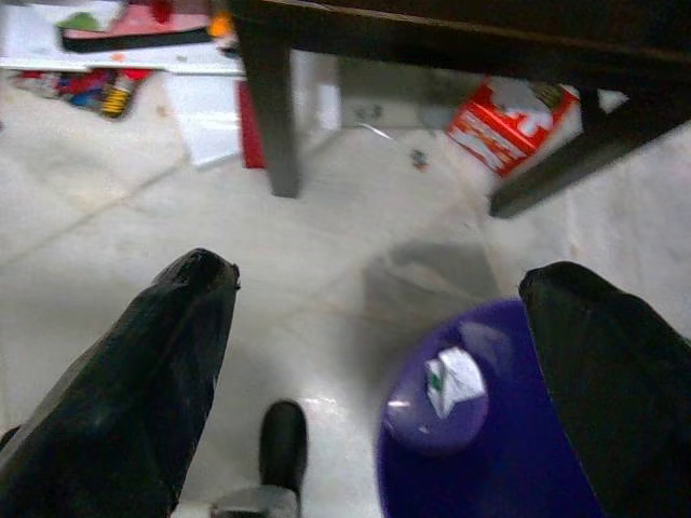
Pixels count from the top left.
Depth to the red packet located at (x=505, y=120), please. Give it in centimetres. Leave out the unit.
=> 60.0
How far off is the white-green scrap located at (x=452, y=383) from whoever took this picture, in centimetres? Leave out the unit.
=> 61.2
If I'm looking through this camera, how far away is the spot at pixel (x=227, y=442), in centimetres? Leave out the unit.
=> 61.3
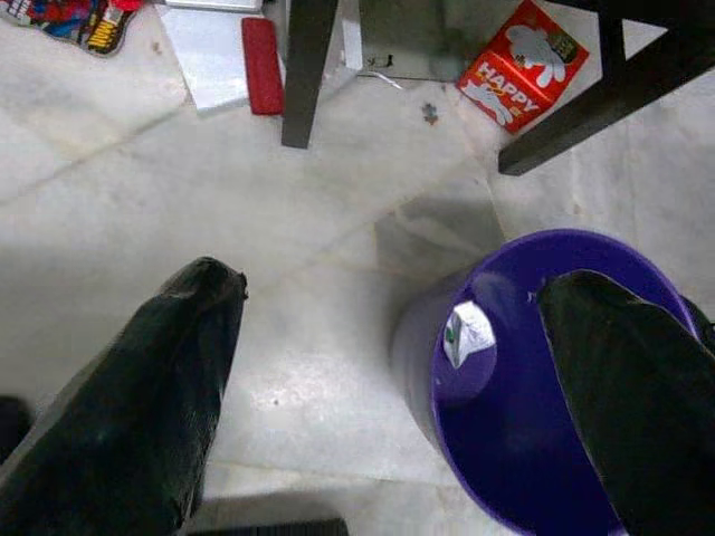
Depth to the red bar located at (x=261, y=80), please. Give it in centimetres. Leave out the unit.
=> 60.2
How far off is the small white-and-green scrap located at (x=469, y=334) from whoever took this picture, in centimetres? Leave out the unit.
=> 63.6
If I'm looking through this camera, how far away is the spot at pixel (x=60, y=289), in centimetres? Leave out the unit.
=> 56.3
